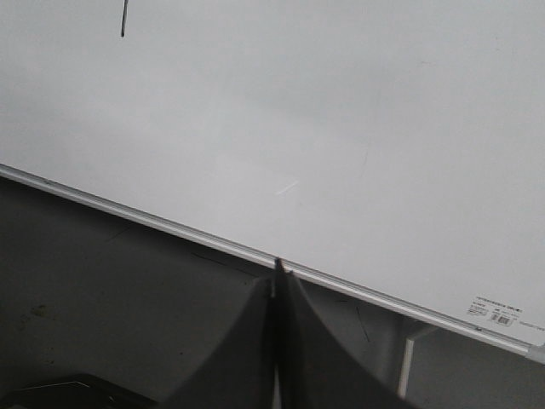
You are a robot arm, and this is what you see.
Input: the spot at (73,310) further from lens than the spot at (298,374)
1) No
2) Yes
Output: 2) Yes
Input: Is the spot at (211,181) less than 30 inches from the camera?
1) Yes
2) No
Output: 1) Yes
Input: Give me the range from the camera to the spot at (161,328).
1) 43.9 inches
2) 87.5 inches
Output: 1) 43.9 inches
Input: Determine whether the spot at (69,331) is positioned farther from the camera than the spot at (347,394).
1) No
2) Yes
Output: 2) Yes
